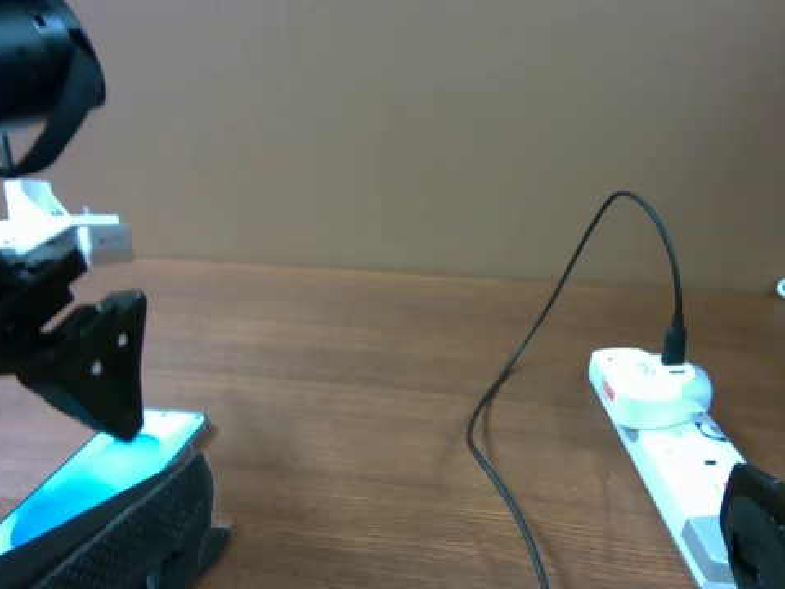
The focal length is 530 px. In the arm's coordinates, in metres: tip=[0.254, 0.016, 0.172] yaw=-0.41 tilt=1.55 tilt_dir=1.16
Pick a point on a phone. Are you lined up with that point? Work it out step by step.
Phone: pixel (110, 465)
Spot straight below the gripper: below the picture
Gap right in the picture ≈ -0.224 m
Gap up in the picture ≈ 0.183 m
Picture right, in the arm's axes = (cos(yaw), sin(yaw)) = (cos(-0.41), sin(-0.41)) = (0.917, -0.399)
Picture up, in the arm's axes = (-sin(yaw), cos(yaw)) = (0.399, 0.917)
Move = gap right × picture right + gap up × picture up = -0.224 × (0.917, -0.399) + 0.183 × (0.399, 0.917) = (-0.132, 0.257) m
New position = tip + move = (0.254, 0.016) + (-0.132, 0.257) = (0.122, 0.273) m
Length of the move = √((-0.132)² + 0.257²) = 0.289 m
Lined up (within 0.02 m)? 0.289 ≥ 0.02, so no
